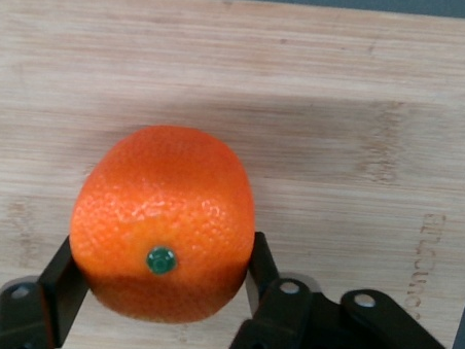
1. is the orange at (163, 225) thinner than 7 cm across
yes
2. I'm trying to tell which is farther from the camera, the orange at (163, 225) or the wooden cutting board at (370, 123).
the wooden cutting board
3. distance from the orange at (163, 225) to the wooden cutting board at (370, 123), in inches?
4.0 in
